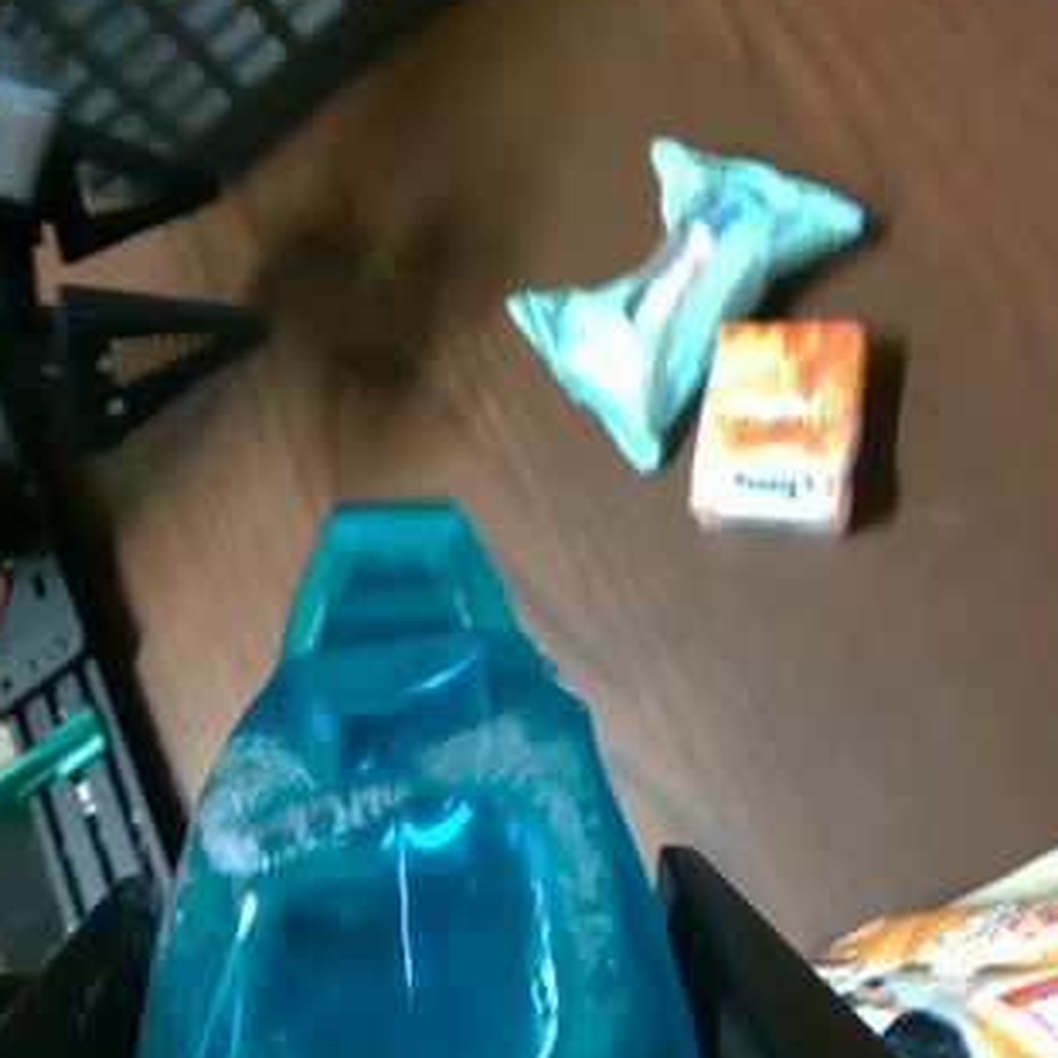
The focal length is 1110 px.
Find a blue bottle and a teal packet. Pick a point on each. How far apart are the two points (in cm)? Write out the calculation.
Blue bottle: pixel (362, 950), depth ≈ 7.3 cm
Teal packet: pixel (624, 338), depth ≈ 41.4 cm
Difference in the image plane ≈ 14.2 cm
Depth difference = 41.4 - 7.3 = 34.1 cm
Distance = √(difference in the image plane² + depth difference²) = √(14.2² + 34.1²) = 36.9 cm
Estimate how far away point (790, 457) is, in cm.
38.3
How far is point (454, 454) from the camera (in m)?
0.480
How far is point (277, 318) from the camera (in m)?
0.544
